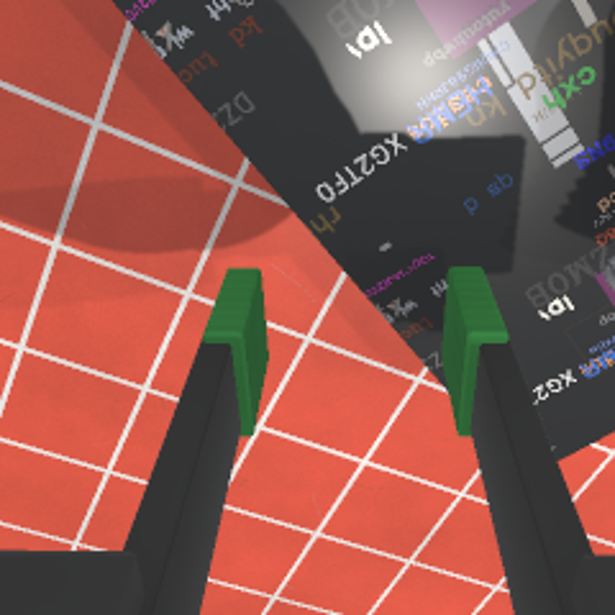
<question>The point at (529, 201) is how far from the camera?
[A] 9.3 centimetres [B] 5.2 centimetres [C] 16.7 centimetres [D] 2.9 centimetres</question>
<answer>A</answer>
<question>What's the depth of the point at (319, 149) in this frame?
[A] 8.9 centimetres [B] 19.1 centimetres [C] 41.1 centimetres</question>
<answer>A</answer>
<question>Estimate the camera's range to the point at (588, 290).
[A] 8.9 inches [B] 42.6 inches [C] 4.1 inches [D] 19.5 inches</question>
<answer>C</answer>
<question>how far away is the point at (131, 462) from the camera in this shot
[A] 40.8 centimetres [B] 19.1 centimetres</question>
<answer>B</answer>
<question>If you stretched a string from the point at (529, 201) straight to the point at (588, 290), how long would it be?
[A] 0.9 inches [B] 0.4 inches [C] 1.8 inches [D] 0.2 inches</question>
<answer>A</answer>
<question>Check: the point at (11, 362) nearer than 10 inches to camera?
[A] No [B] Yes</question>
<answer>B</answer>
